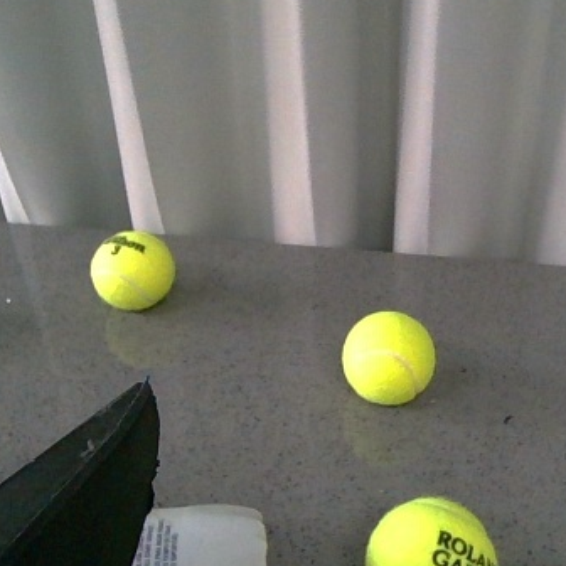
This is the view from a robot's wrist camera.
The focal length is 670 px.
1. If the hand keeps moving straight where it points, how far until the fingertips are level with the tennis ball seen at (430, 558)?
12.3 centimetres in the pointing direction.
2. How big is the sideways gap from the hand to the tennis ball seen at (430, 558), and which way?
From here, 1.8 centimetres right.
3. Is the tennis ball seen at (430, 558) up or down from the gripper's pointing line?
The gripper should go down.
